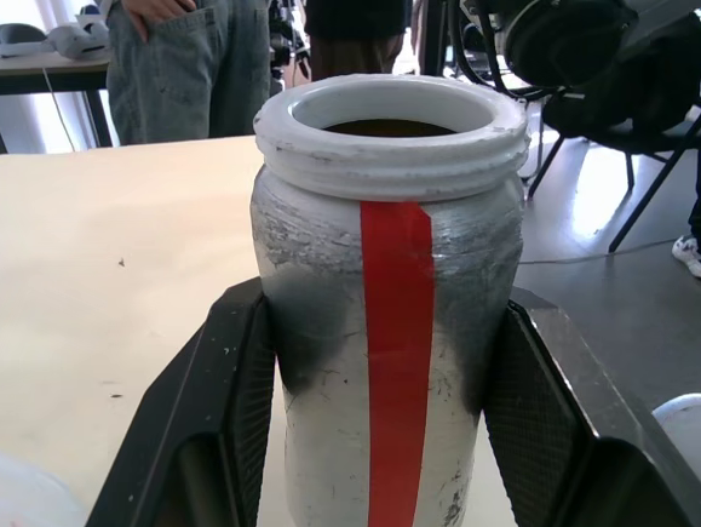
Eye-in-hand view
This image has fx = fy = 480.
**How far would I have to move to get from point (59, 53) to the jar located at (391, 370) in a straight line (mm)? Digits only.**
1477

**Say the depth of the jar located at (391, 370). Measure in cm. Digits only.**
7.2

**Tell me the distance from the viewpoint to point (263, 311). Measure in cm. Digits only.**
7.9

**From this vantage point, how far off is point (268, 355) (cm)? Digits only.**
8.1

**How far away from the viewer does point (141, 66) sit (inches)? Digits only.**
34.8

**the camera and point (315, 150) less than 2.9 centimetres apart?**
No.

